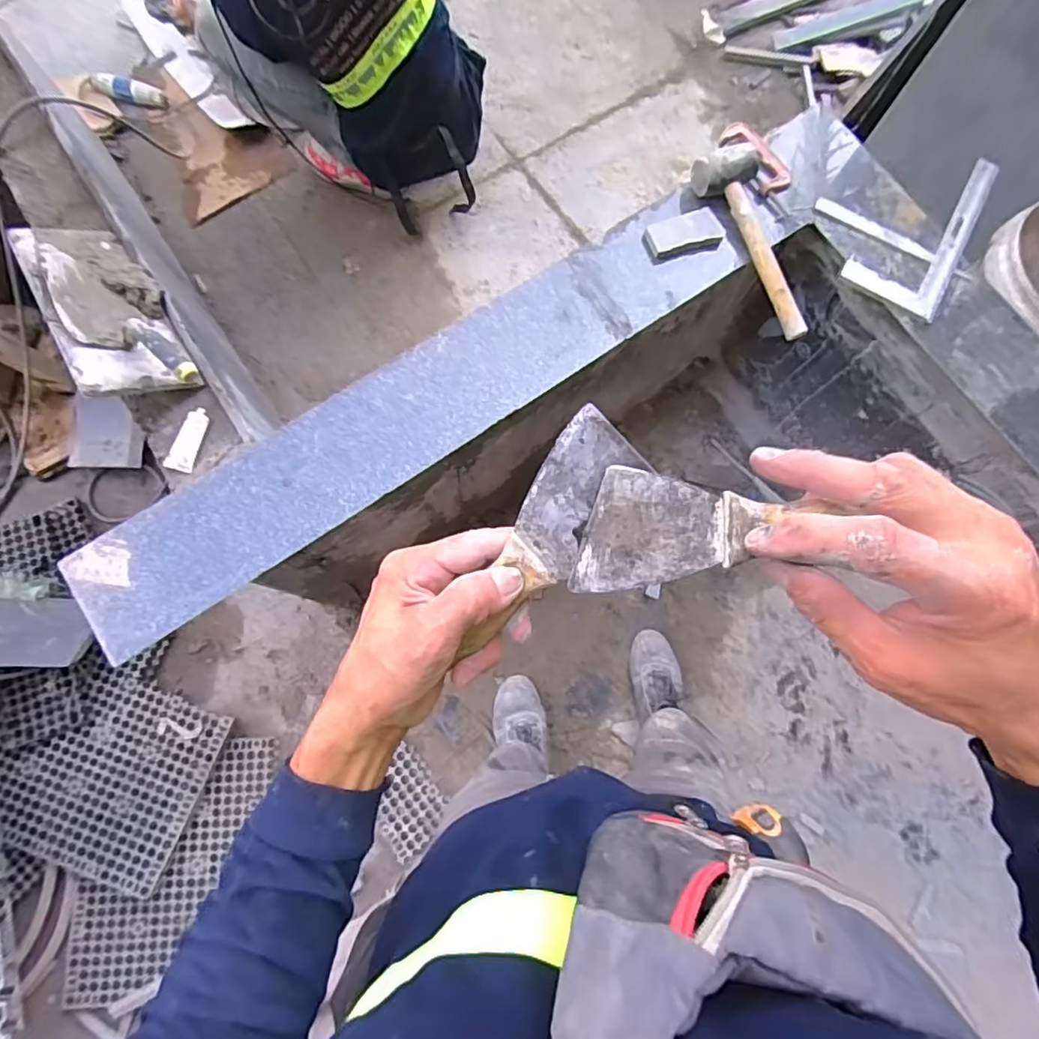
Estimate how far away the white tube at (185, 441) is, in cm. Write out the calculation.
Edges: (205, 409), (174, 471)
Physical size ≈ 10.8 cm
Size in pixels = √((205 − 174)² + (471 − 409)²) = 69 px
Focal length ≈ 580 px
Distance = focal length × physical size ÷ size in pixels = 580 × 10.8 ÷ 69 = 90.8 cm
